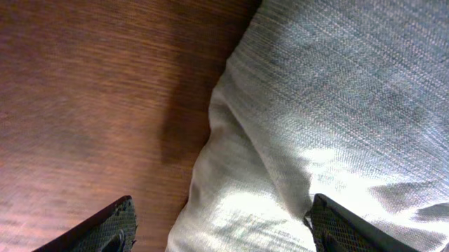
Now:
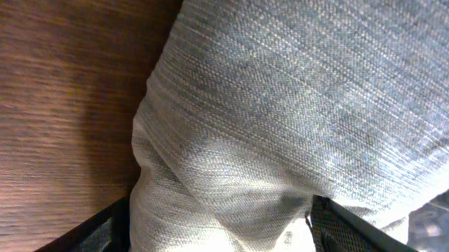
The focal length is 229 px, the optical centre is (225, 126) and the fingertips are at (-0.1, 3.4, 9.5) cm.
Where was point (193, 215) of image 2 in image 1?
[252, 166]
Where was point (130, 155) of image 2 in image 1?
[205, 121]
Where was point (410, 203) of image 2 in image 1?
out of view
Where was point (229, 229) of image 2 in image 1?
[279, 183]
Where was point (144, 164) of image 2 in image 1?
[218, 123]
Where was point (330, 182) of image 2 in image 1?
[378, 154]
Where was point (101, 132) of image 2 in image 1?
[187, 100]
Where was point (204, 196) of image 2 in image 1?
[263, 149]
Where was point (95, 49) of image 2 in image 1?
[192, 37]
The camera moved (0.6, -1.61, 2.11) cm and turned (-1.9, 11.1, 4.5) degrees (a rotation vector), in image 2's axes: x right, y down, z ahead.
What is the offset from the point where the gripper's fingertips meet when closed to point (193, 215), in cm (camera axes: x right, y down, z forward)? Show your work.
Match in image 1: (252, 166)
Lens distortion: small
Without the rotation = (252, 166) rotated by (1.9, -11.1, -4.5) degrees = (210, 158)
Disparity in y = 158 - 215 = -57 px
Pixels from centre = 158 - 126 = 32 px
Depth = (focal length · move down - pixels from centre · move ahead) / disparity = (229 · (-1.61) - 32 · 2.11) / (-57) = (-368.69 - 67.52) / (-57) = -436.21 / (-57) = 7.7 cm
Right of the camera = (x - centre x) · depth / focal length = (193 - 225) · 7.7 / 229 = -1.1 cm
Down from the camera = (y - centre y) · depth / focal length = (215 - 126) · 7.7 / 229 = 3.0 cm
Offset = (right, down, depth) - fingertips = (-1.1, 3.0, 7.7) - (-0.1, 3.4, 9.5) = (-1.0, -0.4, -1.8) cm
If I closed now, would that point be between the fingertips? maybe
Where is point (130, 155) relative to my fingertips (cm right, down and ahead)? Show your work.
Match in image 1: (205, 121)
Lens distortion: small
Without the rotation = (205, 121) rotated by (1.9, -11.1, -4.5) degrees = (158, 116)
Disparity in y = 116 - 155 = -39 px
Pixels from centre = 116 - 126 = -10 px
Depth = (focal length · move down - pixels from centre · move ahead) / disparity = (229 · (-1.61) - (-10) · 2.11) / (-39) = (-368.69 - (-21.1)) / (-39) = -347.59 / (-39) = 8.9 cm
Right of the camera = (x - centre x) · depth / focal length = (130 - 225) · 8.9 / 229 = -3.7 cm
Down from the camera = (y - centre y) · depth / focal length = (155 - 126) · 8.9 / 229 = 1.1 cm
Offset = (right, down, depth) - fingertips = (-3.7, 1.1, 8.9) - (-0.1, 3.4, 9.5) = (-3.6, -2.3, -0.6) cm
If I closed now, would that point be between the fingertips? no
